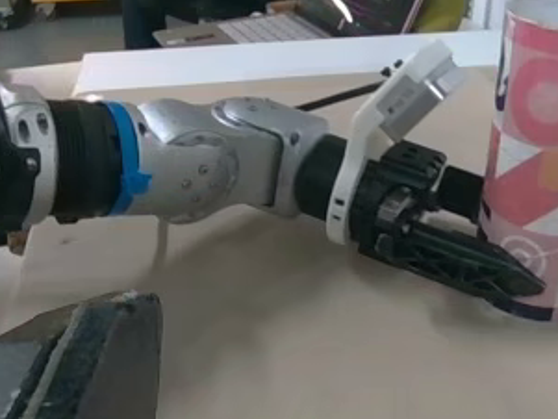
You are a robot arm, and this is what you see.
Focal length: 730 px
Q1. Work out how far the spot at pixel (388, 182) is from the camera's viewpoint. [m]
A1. The camera is 0.361m from the spot at pixel (388, 182).

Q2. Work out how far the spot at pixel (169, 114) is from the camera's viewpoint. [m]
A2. The camera is 0.372m from the spot at pixel (169, 114).

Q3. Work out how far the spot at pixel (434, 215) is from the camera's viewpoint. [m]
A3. The camera is 0.401m from the spot at pixel (434, 215).

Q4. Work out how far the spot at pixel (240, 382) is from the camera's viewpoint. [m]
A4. The camera is 0.316m from the spot at pixel (240, 382).

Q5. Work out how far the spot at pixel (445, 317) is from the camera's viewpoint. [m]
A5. The camera is 0.348m from the spot at pixel (445, 317).

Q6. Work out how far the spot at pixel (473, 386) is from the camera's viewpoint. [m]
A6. The camera is 0.307m from the spot at pixel (473, 386).

